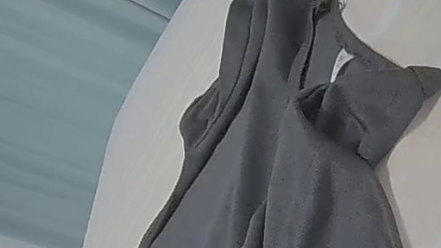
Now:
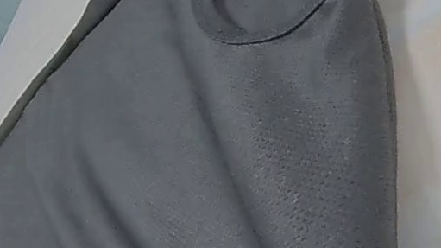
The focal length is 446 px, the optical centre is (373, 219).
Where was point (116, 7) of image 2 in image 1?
[210, 159]
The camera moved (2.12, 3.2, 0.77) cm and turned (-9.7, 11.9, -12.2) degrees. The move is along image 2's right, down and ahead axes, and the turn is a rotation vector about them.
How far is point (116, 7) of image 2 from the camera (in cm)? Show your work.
In image 1: (210, 159)
Lens distortion: too large to triangulate
Depth ≈ 33.8 cm
